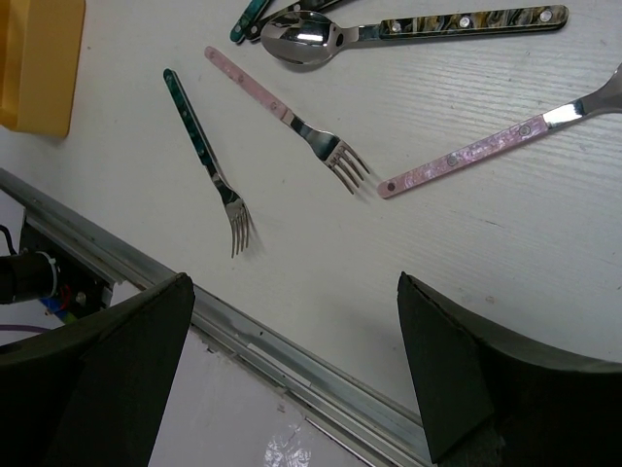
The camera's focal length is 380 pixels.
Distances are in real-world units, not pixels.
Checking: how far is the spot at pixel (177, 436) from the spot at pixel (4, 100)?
565 millimetres

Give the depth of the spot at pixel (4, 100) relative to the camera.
582 millimetres

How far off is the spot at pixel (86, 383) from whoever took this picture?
78 millimetres

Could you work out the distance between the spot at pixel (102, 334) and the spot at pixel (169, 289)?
39 millimetres

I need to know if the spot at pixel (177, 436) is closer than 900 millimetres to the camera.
yes

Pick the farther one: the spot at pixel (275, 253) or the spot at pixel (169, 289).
the spot at pixel (275, 253)

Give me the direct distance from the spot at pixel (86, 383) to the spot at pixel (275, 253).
271 millimetres

